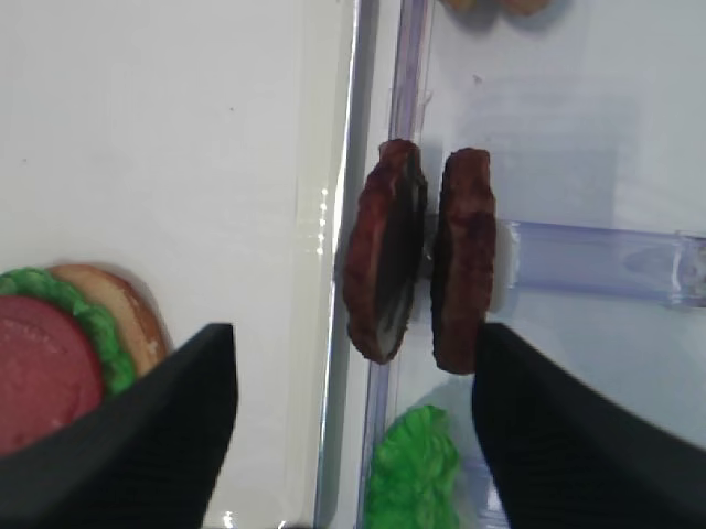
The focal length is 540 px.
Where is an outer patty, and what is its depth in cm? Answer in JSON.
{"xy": [462, 259], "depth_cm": 17.8}
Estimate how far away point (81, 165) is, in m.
0.284
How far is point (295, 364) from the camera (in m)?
0.285
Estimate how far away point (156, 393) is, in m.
0.086
